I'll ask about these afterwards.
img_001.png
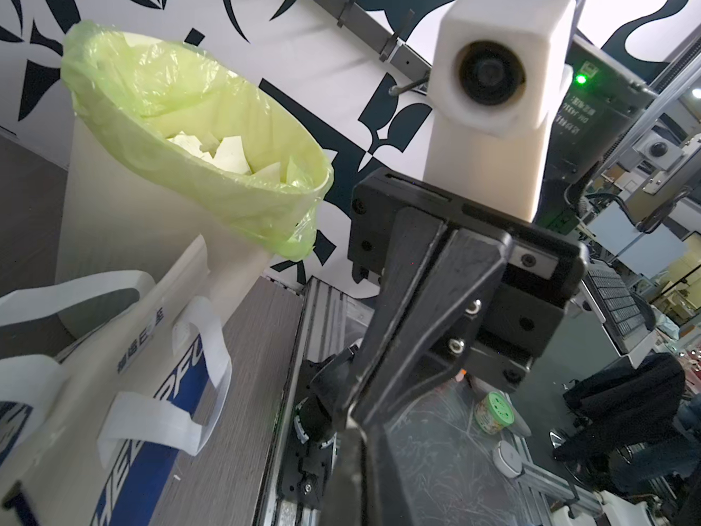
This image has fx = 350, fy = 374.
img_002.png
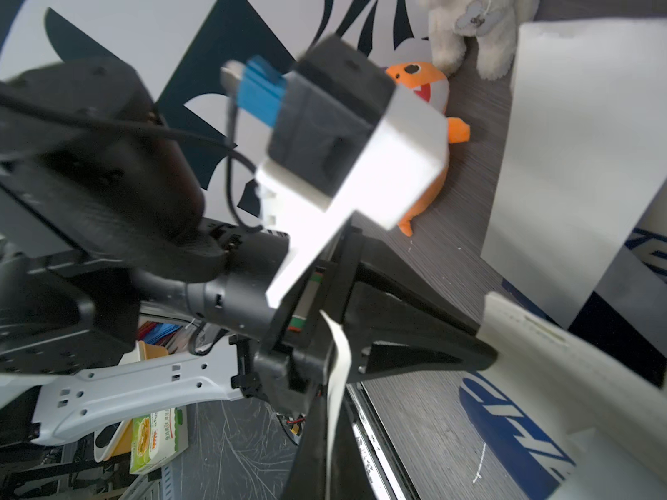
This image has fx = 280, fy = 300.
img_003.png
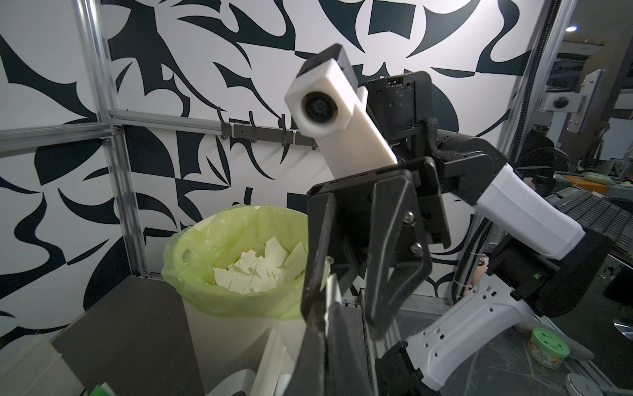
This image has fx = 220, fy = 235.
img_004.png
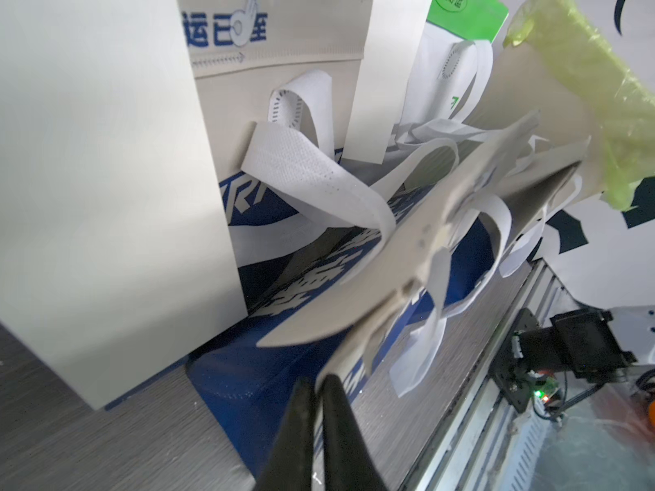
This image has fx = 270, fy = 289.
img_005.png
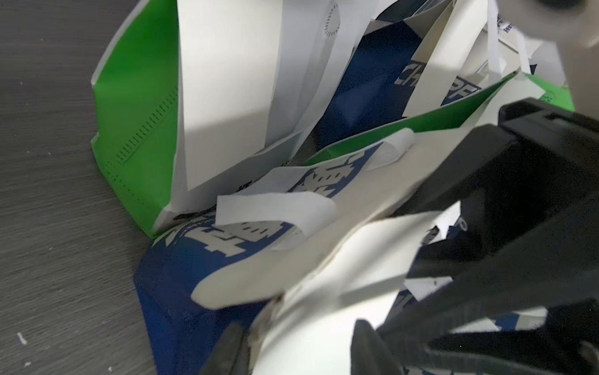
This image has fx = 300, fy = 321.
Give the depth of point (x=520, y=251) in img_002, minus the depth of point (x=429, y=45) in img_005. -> -141 mm
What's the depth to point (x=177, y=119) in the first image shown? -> 479 mm
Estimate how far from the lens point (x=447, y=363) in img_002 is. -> 142 mm
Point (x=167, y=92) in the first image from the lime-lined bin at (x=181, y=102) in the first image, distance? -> 26 mm
